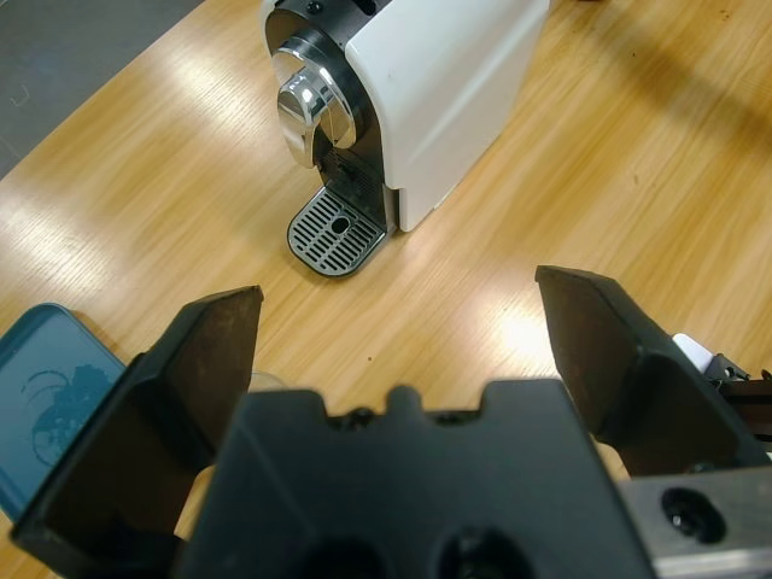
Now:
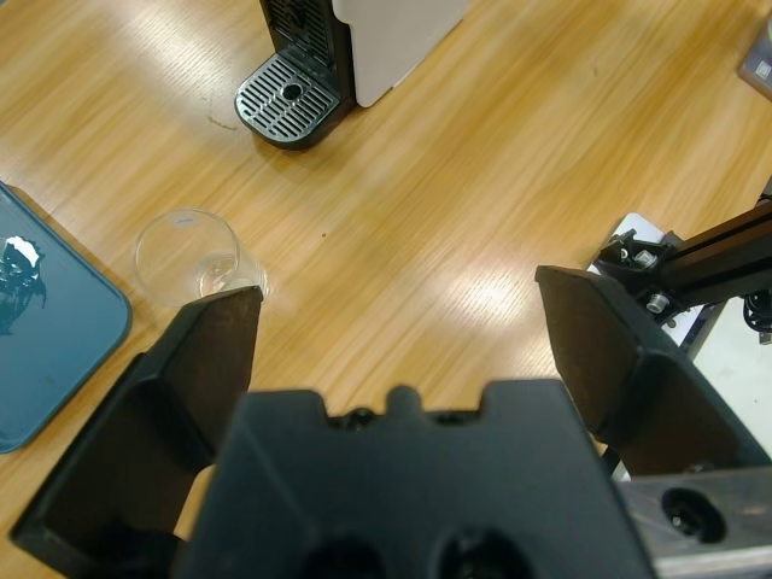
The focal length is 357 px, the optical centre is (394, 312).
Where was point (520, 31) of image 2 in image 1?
[558, 143]
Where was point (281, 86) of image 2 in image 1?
[330, 219]
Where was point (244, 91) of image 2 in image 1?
[296, 226]
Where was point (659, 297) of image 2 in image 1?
hidden
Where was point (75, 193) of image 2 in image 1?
[140, 321]
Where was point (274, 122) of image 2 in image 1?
[324, 256]
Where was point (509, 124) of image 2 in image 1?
[549, 240]
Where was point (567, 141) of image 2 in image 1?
[609, 256]
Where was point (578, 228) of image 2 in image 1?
hidden
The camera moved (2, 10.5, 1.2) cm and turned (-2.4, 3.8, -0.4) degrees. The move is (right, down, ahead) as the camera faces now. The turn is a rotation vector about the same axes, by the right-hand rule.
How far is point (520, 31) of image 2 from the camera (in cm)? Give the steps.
In image 1: (558, 143)
Lens distortion: small
Corrected for the turn = (558, 143) rotated by (2.4, -3.8, 0.4) degrees = (534, 130)
Disparity in y = 130 − 31 = 99 px
Pixels from centre = 130 − 312 = -182 px
Depth = (focal length × move down − pixels from centre × move ahead) / disparity = (357 × 10.5 − (-182) × 1.2) / 99 = (3748.5 − (-218.4)) / 99 = 3966.9 / 99 = 40.1 cm
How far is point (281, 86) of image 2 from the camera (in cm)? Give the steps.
In image 1: (330, 219)
Lens distortion: small
Corrected for the turn = (330, 219) rotated by (2.4, -3.8, 0.4) degrees = (305, 201)
Disparity in y = 201 − 86 = 115 px
Pixels from centre = 201 − 312 = -111 px
Depth = (focal length × move down − pixels from centre × move ahead) / disparity = (357 × 10.5 − (-111) × 1.2) / 115 = (3748.5 − (-133.2)) / 115 = 3881.7 / 115 = 33.8 cm
